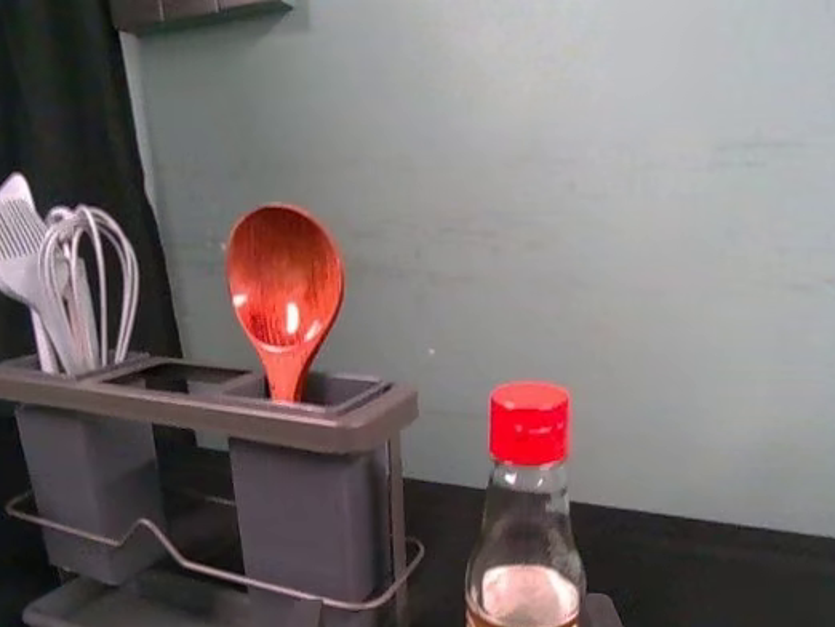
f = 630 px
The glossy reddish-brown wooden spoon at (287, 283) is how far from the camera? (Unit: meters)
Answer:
0.304 m
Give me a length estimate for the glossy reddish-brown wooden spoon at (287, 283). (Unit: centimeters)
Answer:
8.4 cm
